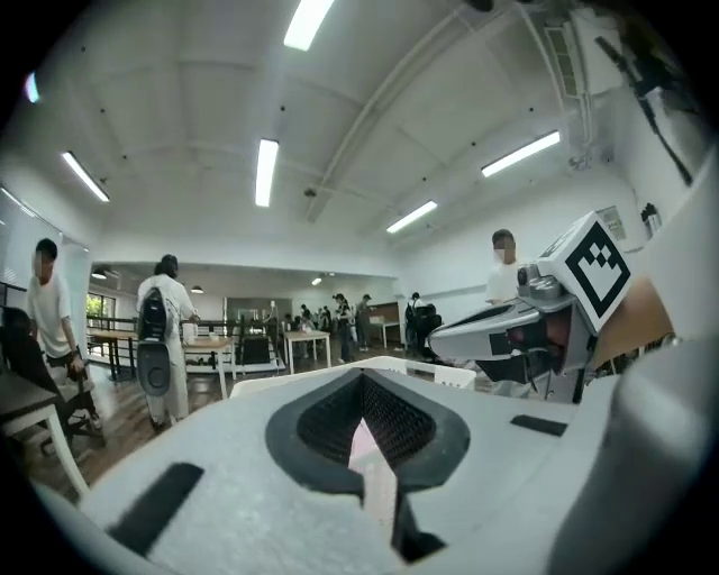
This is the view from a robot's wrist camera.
[request] Taking 2.5 metres as the threshold, is point x=451, y=212 beyond it from the camera?
[reply] Yep.
[request] Point x=429, y=263 is how far from point x=317, y=130? No need to be exact.
[reply] Roughly 4.0 metres.
[request] I want to know how far point x=223, y=204 is from the camera. No need to be exact.
[reply] Roughly 2.9 metres.
